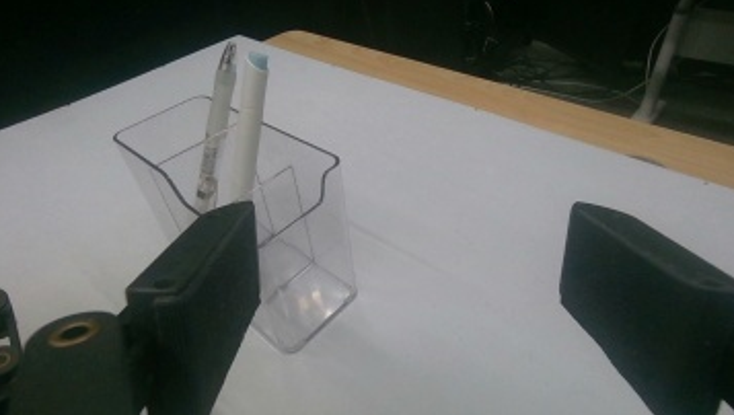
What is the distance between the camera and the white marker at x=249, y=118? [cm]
Estimated at 24.0 centimeters.

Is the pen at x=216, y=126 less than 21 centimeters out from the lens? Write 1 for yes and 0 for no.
0

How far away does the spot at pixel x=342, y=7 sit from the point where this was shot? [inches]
About 54.6 inches from the camera.

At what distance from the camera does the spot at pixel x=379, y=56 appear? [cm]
Maybe 60.8 centimeters.

